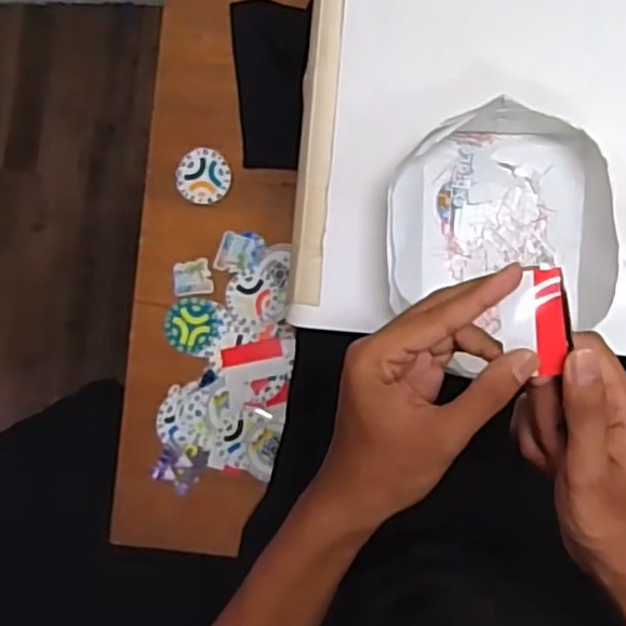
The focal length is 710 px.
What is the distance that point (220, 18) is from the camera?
29.91 inches

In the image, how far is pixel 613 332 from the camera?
0.509 metres

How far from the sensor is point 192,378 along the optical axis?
2.462ft

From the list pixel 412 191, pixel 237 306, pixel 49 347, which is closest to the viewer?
pixel 412 191

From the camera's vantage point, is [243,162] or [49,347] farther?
[49,347]

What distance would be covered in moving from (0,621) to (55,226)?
83.6cm

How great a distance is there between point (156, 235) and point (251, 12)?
0.837ft

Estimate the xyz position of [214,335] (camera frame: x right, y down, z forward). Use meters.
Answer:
(-0.096, 0.022, 0.745)

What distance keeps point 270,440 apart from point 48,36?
4.584ft

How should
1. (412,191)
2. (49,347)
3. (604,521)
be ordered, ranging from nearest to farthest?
1. (604,521)
2. (412,191)
3. (49,347)

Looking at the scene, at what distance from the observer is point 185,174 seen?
2.493 ft

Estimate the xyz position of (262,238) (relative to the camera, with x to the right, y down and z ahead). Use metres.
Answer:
(-0.048, -0.078, 0.744)

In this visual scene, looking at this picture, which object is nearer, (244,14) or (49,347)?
(244,14)

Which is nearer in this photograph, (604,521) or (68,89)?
(604,521)

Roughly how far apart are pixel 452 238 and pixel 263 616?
0.296m

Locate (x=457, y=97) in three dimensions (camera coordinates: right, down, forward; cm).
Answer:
(11.8, -17.2, 55.5)

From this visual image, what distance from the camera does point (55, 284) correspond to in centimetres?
170.1

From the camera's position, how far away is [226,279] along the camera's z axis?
749mm

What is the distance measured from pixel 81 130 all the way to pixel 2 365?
0.569 metres

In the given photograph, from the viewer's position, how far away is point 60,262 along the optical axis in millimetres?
1705

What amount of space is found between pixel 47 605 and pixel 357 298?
133.6 cm

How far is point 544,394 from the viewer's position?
380 mm

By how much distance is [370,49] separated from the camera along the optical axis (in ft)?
1.845
